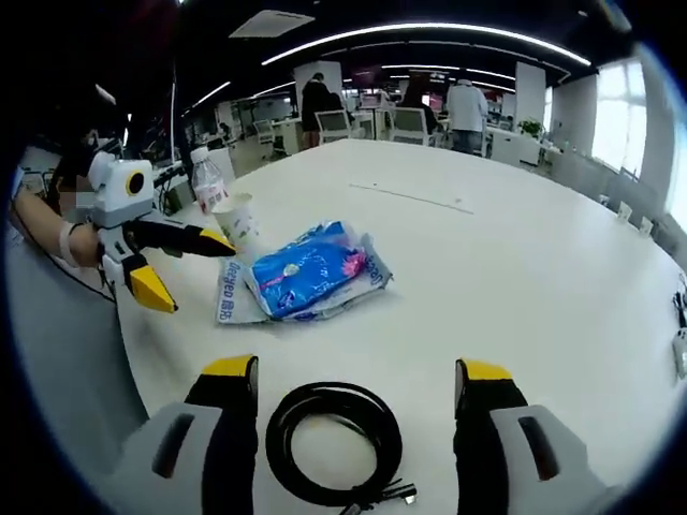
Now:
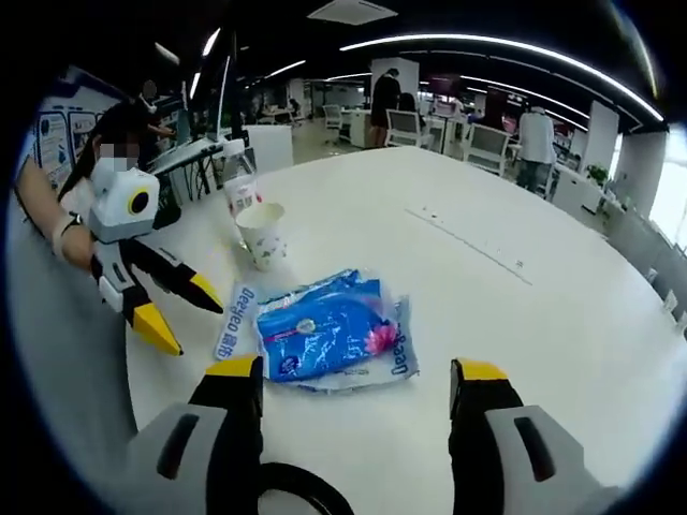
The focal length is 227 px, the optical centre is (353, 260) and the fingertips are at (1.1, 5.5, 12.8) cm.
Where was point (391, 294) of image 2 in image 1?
[354, 231]
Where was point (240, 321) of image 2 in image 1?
[234, 288]
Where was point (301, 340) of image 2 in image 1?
[290, 280]
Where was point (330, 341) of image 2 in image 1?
[314, 275]
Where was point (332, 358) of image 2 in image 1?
[319, 286]
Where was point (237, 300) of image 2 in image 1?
[227, 272]
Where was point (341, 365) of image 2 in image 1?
[328, 291]
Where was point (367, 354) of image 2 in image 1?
[347, 277]
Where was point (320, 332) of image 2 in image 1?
[304, 270]
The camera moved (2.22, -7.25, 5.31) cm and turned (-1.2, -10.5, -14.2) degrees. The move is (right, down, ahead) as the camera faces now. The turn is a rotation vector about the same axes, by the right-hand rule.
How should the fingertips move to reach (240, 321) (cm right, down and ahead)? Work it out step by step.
Same point in image 1: (234, 288)
Lens distortion: too large to triangulate
Depth ≈ 22.9 cm
Right of the camera ≈ -12.8 cm
Down from the camera ≈ 7.0 cm
From the fingertips = (right, down, depth) - fingertips = (-12.8, 7.0, 22.9) - (1.1, 5.5, 12.8) = (-13.9, 1.5, 10.1) cm
Would the fingertips close on that exact spot? no
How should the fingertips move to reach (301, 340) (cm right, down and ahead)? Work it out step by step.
Same point in image 1: (290, 280)
Lens distortion: too large to triangulate
Depth ≈ 20.3 cm
Right of the camera ≈ -5.0 cm
Down from the camera ≈ 7.7 cm
From the fingertips = (right, down, depth) - fingertips = (-5.0, 7.7, 20.3) - (1.1, 5.5, 12.8) = (-6.1, 2.2, 7.5) cm
Would the fingertips close on that exact spot? no
